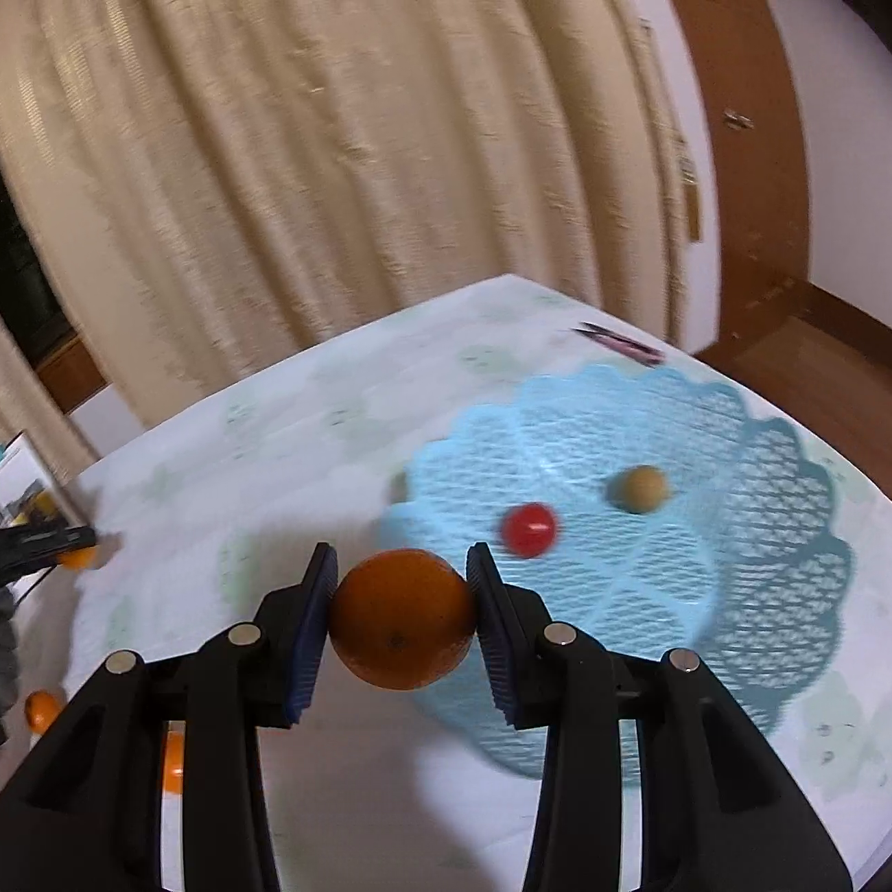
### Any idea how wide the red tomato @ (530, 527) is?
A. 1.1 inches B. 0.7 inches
A

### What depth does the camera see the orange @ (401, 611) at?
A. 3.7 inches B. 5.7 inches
A

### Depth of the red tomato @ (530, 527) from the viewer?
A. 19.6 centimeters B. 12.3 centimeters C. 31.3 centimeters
A

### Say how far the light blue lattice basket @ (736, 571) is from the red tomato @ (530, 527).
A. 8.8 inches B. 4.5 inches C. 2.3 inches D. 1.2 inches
B

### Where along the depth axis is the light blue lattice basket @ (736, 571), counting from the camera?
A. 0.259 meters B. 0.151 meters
B

